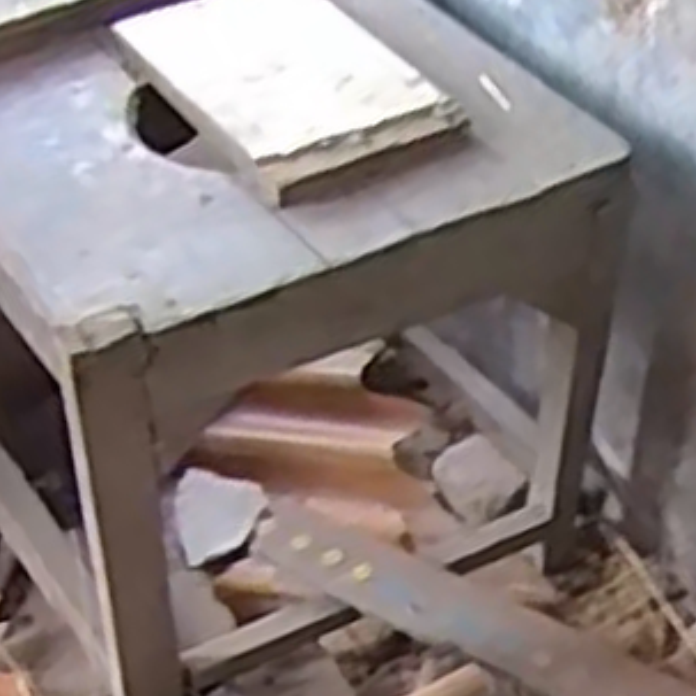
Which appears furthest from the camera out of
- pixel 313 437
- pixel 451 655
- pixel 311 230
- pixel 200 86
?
pixel 313 437

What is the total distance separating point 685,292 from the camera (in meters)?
1.18

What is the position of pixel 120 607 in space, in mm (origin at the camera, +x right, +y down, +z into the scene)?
(-166, 189, 1095)

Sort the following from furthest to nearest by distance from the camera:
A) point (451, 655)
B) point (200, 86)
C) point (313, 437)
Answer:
point (313, 437) > point (451, 655) > point (200, 86)

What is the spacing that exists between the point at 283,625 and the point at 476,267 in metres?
0.37

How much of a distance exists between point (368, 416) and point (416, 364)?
0.331 feet

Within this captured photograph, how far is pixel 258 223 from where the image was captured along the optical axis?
0.99 metres

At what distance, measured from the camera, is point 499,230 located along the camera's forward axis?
1.01 metres

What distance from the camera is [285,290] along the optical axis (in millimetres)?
958

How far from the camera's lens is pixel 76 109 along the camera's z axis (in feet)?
3.85

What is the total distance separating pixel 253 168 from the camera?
1060 millimetres

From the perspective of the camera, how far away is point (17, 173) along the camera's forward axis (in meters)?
1.09

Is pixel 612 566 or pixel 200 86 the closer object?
pixel 200 86

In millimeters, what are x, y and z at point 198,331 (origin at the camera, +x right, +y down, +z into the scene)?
(-93, -10, 946)

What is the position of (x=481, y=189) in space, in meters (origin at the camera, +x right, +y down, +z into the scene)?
(0.090, -0.106, 1.031)

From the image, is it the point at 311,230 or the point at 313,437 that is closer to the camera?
the point at 311,230

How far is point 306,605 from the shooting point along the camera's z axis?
4.019ft

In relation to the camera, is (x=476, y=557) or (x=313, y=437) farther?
(x=313, y=437)

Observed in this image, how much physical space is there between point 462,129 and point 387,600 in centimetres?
39.3

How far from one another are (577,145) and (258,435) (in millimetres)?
491

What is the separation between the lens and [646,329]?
1.22 meters

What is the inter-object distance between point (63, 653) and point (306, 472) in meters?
0.31

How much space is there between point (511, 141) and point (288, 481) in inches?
19.11
